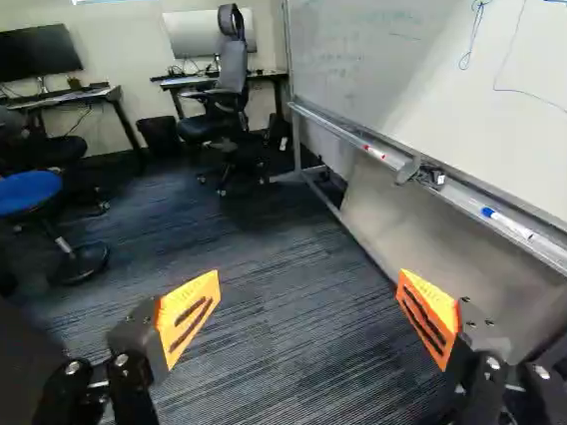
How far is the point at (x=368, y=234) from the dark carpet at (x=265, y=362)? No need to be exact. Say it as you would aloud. eighty-five centimetres
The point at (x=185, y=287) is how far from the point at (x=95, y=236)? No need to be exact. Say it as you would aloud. one hundred ninety-nine centimetres
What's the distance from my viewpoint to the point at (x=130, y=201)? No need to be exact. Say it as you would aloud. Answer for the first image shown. two hundred eight centimetres
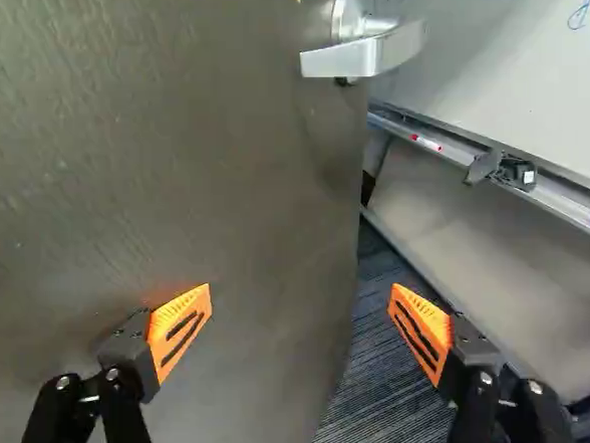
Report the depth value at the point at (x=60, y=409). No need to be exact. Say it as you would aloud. eight centimetres
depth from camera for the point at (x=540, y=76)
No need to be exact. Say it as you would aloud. fifty-one centimetres
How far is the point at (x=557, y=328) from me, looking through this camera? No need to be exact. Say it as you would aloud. sixty-seven centimetres
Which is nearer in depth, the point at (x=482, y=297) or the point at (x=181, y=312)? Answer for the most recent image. the point at (x=181, y=312)
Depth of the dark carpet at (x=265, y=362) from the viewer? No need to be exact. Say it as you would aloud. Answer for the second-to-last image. ninety-three centimetres
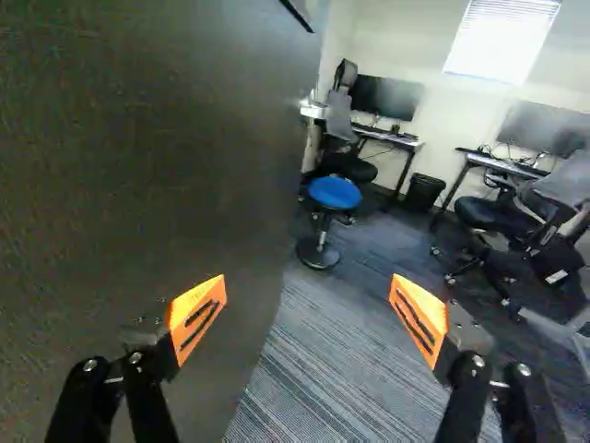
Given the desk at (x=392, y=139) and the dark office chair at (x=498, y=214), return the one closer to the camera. the dark office chair
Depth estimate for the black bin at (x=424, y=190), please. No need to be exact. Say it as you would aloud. two hundred forty-nine centimetres
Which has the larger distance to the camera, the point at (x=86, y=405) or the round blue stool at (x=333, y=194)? the round blue stool at (x=333, y=194)
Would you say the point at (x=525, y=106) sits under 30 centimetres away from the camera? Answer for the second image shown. nope
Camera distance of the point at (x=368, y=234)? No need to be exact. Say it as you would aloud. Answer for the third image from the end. one hundred thirty-five centimetres
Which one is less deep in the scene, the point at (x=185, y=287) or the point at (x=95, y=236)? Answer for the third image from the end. the point at (x=185, y=287)
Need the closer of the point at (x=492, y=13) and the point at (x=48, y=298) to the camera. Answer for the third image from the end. the point at (x=492, y=13)
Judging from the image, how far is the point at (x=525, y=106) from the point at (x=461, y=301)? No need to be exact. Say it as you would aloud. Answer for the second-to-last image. seventy-three centimetres
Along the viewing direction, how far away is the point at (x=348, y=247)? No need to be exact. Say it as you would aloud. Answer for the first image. one hundred thirty-nine centimetres
